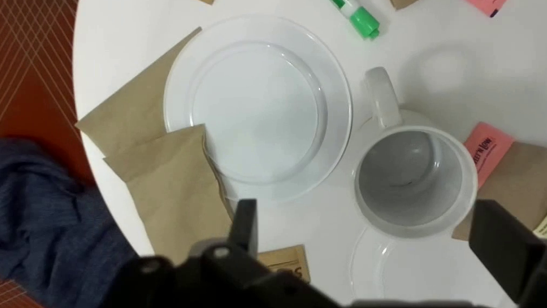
Query: Which one is more in the foreground, the point at (310, 34) or the point at (249, 288)? Reply in plain English.
Result: Between the point at (310, 34) and the point at (249, 288), the one more in the foreground is the point at (249, 288).
Query: Depth to the point at (280, 91), please. Reply in plain English.
Result: The distance between the lens and the point at (280, 91) is 0.382 m.
Query: Quick check: how far is the point at (333, 196) from the point at (209, 78)? Reply in plain English.
Result: Measured in 3D, the distance from the point at (333, 196) to the point at (209, 78) is 0.169 m.
